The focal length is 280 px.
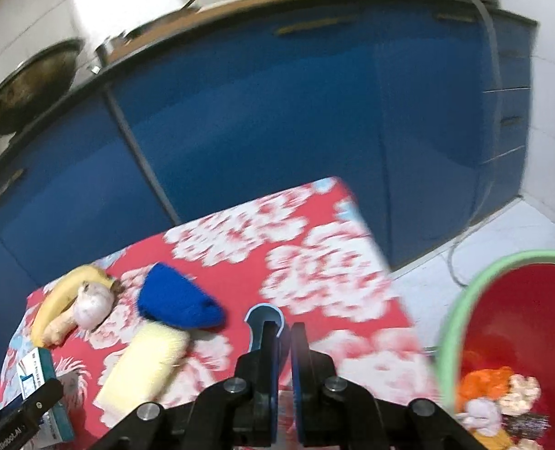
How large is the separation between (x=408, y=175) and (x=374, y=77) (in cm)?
26.9

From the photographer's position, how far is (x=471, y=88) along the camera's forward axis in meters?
0.552

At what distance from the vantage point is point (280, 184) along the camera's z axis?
552 millimetres

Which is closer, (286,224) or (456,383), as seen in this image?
(456,383)

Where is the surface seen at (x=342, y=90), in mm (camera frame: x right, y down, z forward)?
(120, -262, 485)

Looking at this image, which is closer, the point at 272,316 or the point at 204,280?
the point at 272,316

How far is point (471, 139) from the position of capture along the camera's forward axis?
0.641 m

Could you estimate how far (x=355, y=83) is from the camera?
1.587 ft

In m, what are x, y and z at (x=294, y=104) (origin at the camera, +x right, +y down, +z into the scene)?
(0.030, -0.220, 0.478)

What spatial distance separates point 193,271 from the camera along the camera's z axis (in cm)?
27.0

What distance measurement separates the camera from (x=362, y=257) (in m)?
0.219

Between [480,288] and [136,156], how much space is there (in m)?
0.510

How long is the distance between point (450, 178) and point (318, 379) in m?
0.803

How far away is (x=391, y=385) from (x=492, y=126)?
2.890 ft

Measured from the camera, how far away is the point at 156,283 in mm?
206

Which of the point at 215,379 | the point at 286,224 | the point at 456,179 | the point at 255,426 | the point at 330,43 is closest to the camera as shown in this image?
the point at 255,426

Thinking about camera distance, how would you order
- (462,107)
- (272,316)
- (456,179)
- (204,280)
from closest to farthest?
(272,316)
(204,280)
(462,107)
(456,179)

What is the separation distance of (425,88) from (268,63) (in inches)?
14.39

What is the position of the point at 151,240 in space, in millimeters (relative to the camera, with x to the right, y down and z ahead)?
(-168, 17, 347)

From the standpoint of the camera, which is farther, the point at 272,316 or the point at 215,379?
the point at 215,379

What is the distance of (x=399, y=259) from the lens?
2.615 ft

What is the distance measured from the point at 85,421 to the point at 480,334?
0.396 m

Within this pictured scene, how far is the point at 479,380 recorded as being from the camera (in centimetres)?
26.6
